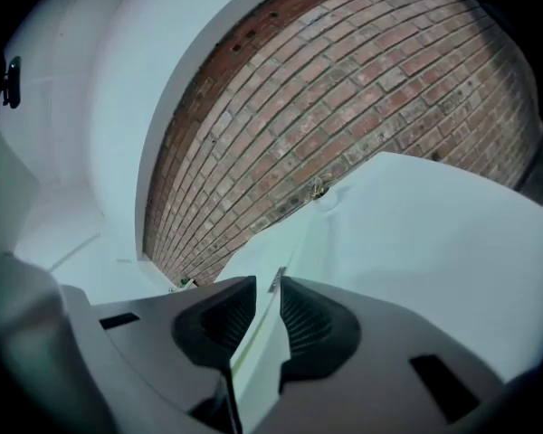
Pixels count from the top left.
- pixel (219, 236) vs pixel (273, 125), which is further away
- pixel (219, 236)
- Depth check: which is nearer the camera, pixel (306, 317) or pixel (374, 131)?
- pixel (306, 317)
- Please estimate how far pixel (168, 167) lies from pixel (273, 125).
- roughly 62.3 cm
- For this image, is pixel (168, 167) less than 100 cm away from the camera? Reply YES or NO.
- YES
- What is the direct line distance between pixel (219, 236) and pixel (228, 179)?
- roughly 34.6 cm
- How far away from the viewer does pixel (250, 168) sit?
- roughly 50.2 cm
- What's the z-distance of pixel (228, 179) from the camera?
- roughly 55.2 cm
